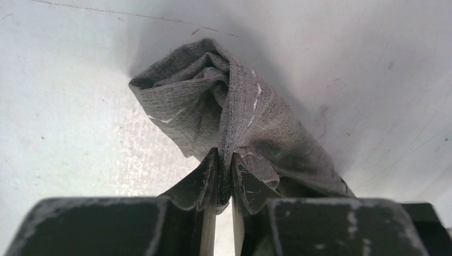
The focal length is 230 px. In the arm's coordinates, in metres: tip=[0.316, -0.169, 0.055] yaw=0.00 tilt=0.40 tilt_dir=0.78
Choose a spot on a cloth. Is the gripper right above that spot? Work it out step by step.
Cloth: at (209, 103)
Going straight down, the gripper lands at: (214, 134)
Offset right in the image: about -0.002 m
Offset up in the image: about 0.024 m
Image right, in the arm's axes = (cos(yaw), sin(yaw)) = (cos(0.00), sin(0.00)) = (1.000, 0.000)
Image up, in the arm's axes = (-sin(yaw), cos(yaw)) = (0.000, 1.000)
Move = offset right * image right + offset up * image up = -0.002 * (1.000, 0.000) + 0.024 * (0.000, 1.000) = (-0.002, 0.024) m
Target = tip + move = (0.316, -0.169) + (-0.002, 0.024) = (0.314, -0.145) m
Length of the move = sqrt((-0.002)^2 + 0.024^2) = 0.024 m
Lined up (within 0.02 m)? 0.024 >= 0.02, so no
